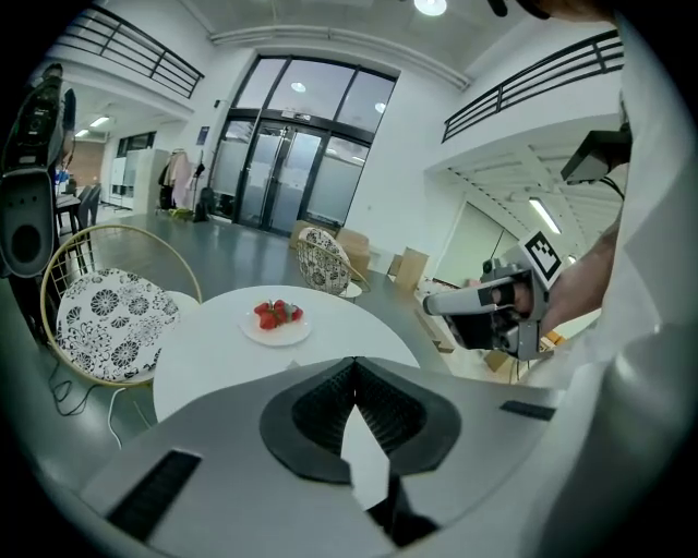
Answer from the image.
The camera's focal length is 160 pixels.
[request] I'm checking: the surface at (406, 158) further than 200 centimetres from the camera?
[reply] yes
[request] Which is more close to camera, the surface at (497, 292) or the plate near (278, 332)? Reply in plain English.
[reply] Of the surface at (497, 292) and the plate near (278, 332), the one in front from the camera's view is the surface at (497, 292).
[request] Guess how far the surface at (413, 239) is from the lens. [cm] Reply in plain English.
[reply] The camera sees the surface at (413, 239) at a depth of 344 centimetres.
